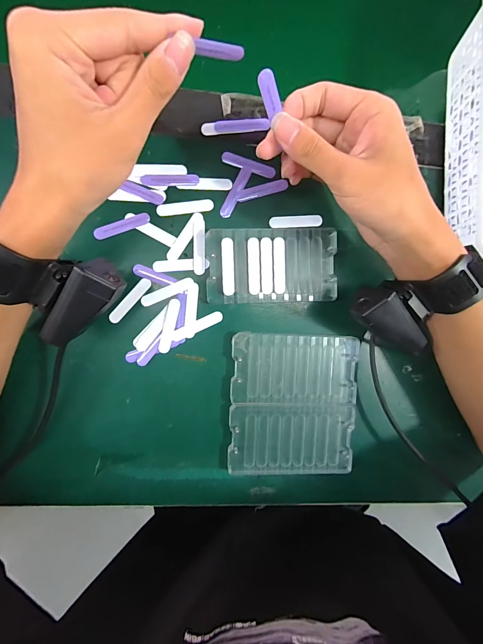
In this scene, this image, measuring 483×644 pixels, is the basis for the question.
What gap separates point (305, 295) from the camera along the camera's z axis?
0.294 metres

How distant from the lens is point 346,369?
30.9 centimetres

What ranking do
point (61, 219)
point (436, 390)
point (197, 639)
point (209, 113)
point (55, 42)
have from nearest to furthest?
point (55, 42) → point (61, 219) → point (197, 639) → point (209, 113) → point (436, 390)

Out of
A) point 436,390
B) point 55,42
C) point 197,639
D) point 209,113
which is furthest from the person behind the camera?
point 436,390

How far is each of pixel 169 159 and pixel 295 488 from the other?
34.2 cm

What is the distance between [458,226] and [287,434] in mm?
251

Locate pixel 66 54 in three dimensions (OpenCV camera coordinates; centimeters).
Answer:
(-8.7, -13.2, 15.5)

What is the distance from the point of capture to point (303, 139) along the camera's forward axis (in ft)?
0.693

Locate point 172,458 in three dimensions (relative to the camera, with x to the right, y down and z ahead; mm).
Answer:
(-67, 132, 302)

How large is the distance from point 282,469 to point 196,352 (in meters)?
0.141

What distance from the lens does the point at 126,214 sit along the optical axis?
281 millimetres

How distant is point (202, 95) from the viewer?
0.283 metres

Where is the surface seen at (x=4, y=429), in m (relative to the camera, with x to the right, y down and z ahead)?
(-0.219, 0.099, 0.289)

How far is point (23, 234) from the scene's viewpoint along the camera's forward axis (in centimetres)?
18.5

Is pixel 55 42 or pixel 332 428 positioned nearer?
pixel 55 42

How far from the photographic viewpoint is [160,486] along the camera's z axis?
0.301 metres

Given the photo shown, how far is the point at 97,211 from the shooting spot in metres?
0.277

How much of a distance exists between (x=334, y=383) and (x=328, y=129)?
21.7 cm

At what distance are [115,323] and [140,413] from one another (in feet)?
0.290

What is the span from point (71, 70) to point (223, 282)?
0.172m

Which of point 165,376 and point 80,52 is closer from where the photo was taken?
point 80,52

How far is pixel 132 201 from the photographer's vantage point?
11.03 inches
